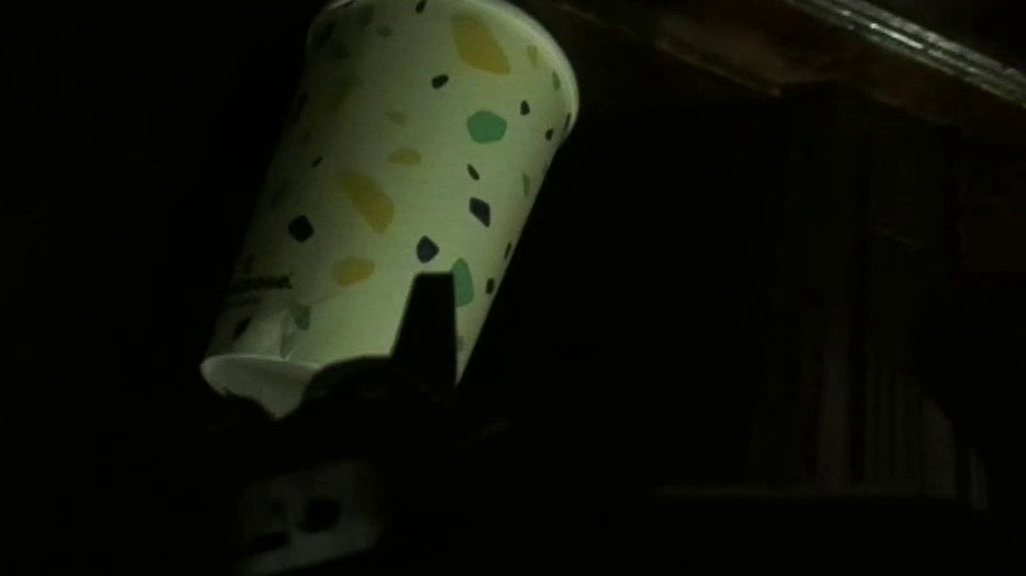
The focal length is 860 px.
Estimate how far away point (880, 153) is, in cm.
23.0
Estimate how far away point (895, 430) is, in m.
0.188
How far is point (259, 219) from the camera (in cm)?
22.3
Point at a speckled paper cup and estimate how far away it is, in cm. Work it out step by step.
Location: (427, 126)
Edge pixels: (271, 168), (512, 245)
Size in pixels = sqrt((512 - 271)^2 + (245 - 168)^2) = 253 px
True size ≈ 6.7 cm
Distance from the camera = focal length * true size / size in pixels = 860 * 6.7 / 253 = 22.8 cm
